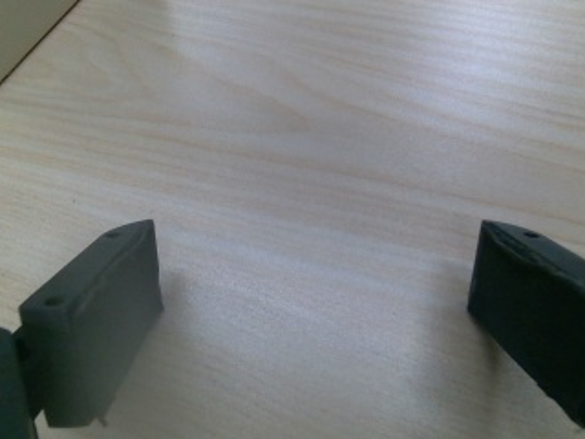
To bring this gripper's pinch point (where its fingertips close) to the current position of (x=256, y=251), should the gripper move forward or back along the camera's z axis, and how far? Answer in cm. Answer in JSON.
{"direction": "forward", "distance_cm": 2.9}

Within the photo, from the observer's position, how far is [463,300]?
0.437ft

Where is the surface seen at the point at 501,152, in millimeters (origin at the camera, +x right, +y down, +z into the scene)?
(85, -27, 163)

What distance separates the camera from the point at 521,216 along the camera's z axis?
149mm

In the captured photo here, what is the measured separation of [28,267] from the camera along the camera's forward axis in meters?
0.138

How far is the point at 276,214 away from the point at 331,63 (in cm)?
8.8

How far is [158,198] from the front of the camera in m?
0.152

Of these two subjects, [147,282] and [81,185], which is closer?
[147,282]

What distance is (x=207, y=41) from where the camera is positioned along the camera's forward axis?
0.653ft

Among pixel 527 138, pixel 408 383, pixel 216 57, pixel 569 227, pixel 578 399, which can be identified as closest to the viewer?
pixel 578 399

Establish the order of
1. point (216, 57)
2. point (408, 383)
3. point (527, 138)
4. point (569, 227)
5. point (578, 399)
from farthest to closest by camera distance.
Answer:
1. point (216, 57)
2. point (527, 138)
3. point (569, 227)
4. point (408, 383)
5. point (578, 399)

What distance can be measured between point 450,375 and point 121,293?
0.322 feet

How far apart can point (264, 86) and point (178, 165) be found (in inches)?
2.21

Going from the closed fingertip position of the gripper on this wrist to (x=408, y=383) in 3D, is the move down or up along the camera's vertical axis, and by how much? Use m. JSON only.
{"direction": "down", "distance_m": 0.043}

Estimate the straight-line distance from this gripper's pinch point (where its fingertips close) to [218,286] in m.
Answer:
0.041

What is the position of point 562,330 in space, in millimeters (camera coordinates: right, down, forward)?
(51, 21, 76)

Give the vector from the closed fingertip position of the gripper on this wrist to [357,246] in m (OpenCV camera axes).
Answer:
(0.018, 0.003, 0.030)

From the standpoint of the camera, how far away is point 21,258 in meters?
0.140

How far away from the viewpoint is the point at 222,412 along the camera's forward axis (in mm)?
116

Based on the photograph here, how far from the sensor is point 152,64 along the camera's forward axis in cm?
19.0

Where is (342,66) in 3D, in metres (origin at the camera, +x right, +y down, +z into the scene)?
(0.024, -0.073, 0.189)

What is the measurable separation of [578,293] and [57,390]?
3.69 inches

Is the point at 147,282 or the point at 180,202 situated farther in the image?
the point at 180,202

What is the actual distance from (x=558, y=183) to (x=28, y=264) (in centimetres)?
20.1

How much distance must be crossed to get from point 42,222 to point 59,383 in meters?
0.100

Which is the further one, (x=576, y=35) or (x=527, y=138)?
(x=576, y=35)

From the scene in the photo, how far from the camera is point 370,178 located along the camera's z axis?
15.7 cm
